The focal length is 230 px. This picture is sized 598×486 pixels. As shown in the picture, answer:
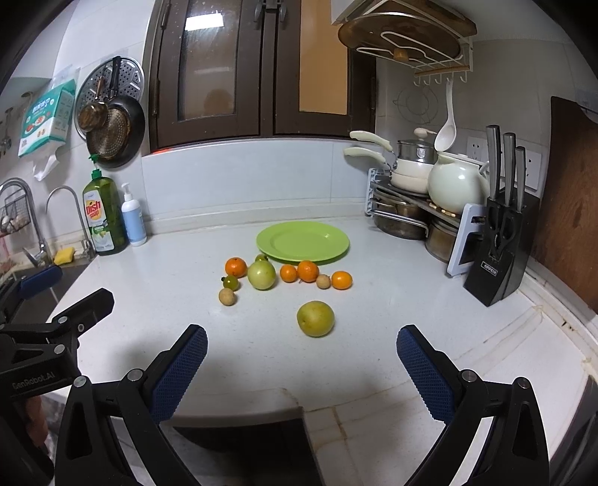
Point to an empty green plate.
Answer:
[303, 241]

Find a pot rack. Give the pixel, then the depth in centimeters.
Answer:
(443, 215), 42.2 centimeters

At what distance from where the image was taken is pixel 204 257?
1.613 feet

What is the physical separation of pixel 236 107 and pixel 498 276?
2.610 feet

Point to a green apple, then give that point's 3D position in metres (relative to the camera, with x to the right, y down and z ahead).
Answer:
[261,275], at (-0.069, 0.031, 0.379)

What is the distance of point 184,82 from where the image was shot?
0.49 metres

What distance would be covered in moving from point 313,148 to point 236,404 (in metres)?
0.65

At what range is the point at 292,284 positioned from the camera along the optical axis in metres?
0.41

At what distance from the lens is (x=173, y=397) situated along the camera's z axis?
6.8 cm

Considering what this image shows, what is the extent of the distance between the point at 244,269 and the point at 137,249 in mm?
372

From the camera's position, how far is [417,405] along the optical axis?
20.0 centimetres

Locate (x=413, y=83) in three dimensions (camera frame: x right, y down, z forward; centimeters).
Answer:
(34.7, -54.1, 50.4)

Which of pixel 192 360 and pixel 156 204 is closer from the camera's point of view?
pixel 192 360

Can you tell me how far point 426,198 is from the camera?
519 millimetres

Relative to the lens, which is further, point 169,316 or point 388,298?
point 388,298

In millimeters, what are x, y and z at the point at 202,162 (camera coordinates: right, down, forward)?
(-286, -268, 571)

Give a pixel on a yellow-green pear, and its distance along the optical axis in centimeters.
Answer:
(315, 319), 28.5 centimeters

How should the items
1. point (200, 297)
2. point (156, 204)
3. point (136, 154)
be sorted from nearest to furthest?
point (200, 297) < point (136, 154) < point (156, 204)

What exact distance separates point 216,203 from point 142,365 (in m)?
0.51

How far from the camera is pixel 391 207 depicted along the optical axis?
1.899ft

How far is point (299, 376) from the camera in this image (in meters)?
0.25
